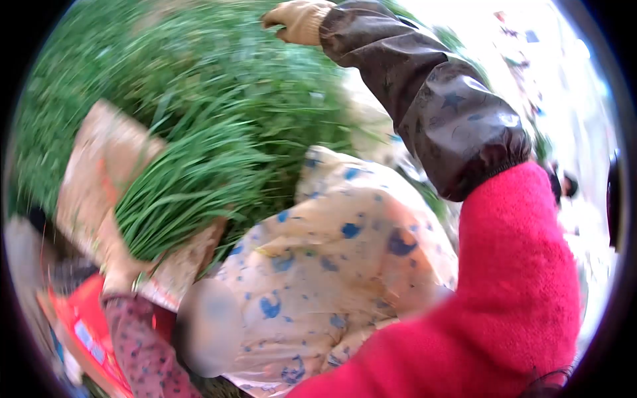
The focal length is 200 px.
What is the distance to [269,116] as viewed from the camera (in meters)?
0.452

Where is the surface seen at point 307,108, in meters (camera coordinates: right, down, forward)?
(-0.014, -0.232, 0.472)

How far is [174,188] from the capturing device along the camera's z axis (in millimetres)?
284

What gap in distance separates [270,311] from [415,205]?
0.985ft

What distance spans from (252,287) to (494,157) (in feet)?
1.226

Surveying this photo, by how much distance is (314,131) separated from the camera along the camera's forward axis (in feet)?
1.673

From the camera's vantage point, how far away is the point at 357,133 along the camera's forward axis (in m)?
0.572

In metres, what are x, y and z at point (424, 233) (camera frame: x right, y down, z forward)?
(0.168, 0.049, 0.271)

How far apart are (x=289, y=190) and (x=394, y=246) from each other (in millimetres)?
357

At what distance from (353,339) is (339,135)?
0.504 metres

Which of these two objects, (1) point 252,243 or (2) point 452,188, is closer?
(2) point 452,188

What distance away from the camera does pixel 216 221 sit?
1.217 feet

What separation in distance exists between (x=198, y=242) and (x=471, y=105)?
1.474ft

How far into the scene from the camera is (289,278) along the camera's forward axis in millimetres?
390

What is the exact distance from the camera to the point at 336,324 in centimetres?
35.8

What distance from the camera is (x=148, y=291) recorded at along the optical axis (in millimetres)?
297

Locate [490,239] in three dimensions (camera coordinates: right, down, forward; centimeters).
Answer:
(11.7, 2.5, 9.4)

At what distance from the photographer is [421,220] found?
27.4cm

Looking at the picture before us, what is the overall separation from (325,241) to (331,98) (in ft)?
1.233
